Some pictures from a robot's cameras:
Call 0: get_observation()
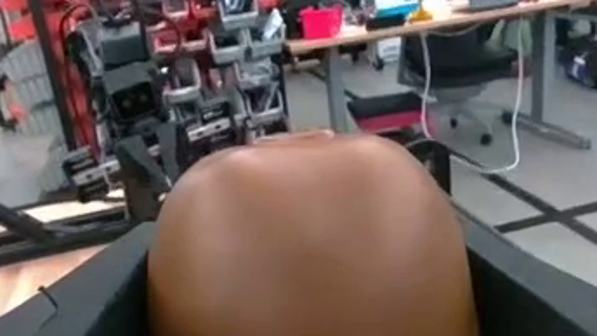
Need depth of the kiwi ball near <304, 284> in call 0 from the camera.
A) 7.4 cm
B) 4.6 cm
A
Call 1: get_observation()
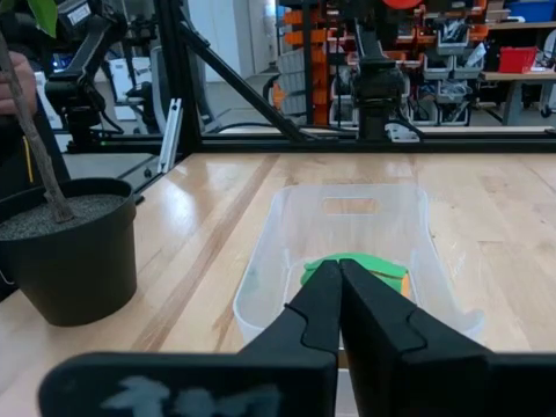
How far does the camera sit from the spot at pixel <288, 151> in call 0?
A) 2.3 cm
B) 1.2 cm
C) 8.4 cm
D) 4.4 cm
C
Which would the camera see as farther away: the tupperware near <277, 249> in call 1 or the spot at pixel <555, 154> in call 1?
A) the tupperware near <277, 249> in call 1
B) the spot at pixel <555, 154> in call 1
B
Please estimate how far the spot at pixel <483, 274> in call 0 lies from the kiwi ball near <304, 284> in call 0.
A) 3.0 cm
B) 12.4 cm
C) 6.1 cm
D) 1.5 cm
A
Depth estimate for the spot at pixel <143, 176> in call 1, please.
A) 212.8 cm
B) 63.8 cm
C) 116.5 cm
B
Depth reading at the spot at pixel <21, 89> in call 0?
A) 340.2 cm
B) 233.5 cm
B
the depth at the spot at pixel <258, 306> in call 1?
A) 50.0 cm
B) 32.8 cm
B
